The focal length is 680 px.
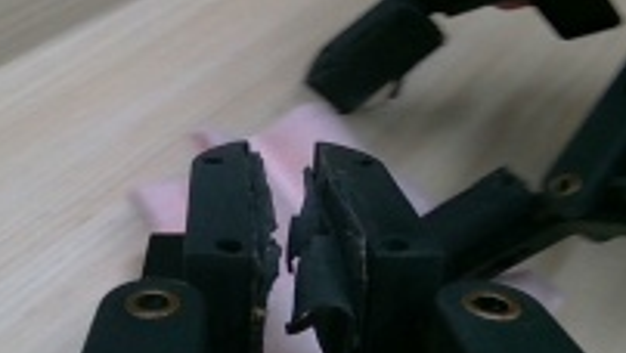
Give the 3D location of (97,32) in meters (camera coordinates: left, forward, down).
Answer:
(0.074, 0.224, -0.050)

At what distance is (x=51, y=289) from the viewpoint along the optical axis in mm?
162

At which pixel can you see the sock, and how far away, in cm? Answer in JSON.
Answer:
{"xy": [295, 128], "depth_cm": 20.7}

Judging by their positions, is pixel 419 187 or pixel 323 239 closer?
pixel 323 239

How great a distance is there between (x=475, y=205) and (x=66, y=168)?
0.362 feet

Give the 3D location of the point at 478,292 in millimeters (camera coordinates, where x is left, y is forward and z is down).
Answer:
(-18, 77, 13)

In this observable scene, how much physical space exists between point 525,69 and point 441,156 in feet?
0.207

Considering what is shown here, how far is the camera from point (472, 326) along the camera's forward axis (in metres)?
0.071

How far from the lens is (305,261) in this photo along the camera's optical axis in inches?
3.66

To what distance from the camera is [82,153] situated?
190mm

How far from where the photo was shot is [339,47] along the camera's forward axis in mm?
208

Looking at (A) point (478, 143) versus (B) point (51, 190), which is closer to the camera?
(B) point (51, 190)

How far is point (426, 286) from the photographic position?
7.9 centimetres

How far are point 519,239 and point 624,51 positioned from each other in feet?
0.514

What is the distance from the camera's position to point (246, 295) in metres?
0.078

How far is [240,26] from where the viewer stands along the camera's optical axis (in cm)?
24.3

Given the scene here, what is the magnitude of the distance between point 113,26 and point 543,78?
15.7 centimetres

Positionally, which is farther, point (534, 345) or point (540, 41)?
point (540, 41)
